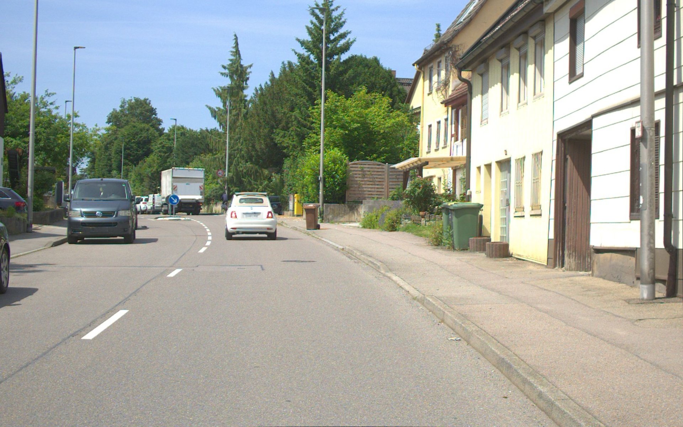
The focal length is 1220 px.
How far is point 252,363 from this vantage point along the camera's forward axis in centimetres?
1076

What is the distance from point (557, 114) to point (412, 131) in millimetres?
47392

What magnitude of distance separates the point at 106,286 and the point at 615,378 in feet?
36.4

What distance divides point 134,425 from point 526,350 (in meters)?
4.14

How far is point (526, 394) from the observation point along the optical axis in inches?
366

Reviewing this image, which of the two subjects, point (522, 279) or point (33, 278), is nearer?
point (522, 279)

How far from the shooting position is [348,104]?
62084mm

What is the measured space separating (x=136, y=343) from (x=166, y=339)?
404 millimetres

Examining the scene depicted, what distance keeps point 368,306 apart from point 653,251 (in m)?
3.86

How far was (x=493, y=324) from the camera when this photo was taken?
12.8 m

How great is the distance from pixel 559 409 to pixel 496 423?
1.54ft

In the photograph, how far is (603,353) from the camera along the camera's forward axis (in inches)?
411

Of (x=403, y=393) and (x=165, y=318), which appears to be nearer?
(x=403, y=393)

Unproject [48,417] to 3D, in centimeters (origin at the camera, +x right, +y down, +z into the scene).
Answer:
(-196, 139, 819)

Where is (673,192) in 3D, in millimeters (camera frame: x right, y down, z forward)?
(4201, -210, 15327)

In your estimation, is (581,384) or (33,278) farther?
(33,278)

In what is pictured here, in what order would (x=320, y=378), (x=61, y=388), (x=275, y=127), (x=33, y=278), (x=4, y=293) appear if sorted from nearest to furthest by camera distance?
1. (x=61, y=388)
2. (x=320, y=378)
3. (x=4, y=293)
4. (x=33, y=278)
5. (x=275, y=127)

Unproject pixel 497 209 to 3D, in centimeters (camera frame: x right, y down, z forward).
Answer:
(368, 1, 2841)

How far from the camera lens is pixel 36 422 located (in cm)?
794

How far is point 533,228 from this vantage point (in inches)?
949

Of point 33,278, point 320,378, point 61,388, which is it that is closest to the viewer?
point 61,388

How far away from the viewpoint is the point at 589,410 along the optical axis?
7931 mm

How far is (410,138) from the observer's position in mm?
62344
